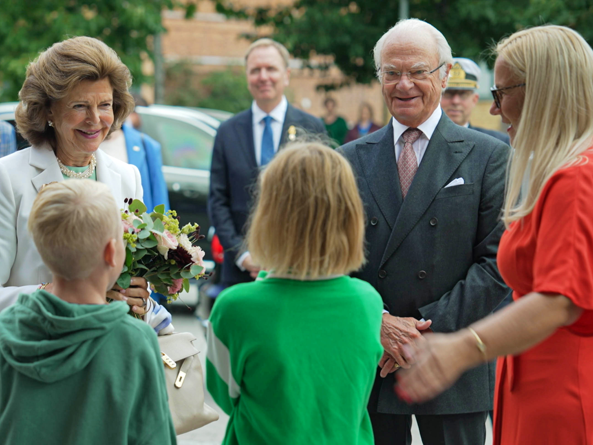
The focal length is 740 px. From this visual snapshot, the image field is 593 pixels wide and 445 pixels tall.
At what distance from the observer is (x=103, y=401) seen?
2.19m

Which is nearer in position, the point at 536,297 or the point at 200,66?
the point at 536,297

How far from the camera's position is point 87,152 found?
123 inches

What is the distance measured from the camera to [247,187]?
5105mm

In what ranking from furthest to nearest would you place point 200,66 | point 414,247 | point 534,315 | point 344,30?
point 200,66
point 344,30
point 414,247
point 534,315

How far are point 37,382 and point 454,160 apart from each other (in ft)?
6.45

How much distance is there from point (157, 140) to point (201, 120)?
3.05 feet

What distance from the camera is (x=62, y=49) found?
3016 mm

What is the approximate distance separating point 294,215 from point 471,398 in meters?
1.44

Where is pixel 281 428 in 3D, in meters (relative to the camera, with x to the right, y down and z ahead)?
(-0.05, 0.63, 2.25)

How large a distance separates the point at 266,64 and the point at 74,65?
10.0 feet

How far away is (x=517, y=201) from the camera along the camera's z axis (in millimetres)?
2746

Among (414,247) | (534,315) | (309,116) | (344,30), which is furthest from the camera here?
(344,30)

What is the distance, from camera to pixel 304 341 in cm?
224

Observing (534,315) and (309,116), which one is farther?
(309,116)

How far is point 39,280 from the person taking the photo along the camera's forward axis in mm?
2848

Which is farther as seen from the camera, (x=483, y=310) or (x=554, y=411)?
(x=483, y=310)

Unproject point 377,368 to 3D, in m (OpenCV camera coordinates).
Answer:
(0.37, 0.67, 3.40)

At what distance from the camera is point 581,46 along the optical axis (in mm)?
2339

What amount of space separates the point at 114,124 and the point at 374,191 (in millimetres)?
1196

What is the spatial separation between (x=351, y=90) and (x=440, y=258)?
1006 inches

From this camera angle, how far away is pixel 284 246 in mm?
2258

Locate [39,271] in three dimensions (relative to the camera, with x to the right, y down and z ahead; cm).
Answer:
(-99, 19, 284)
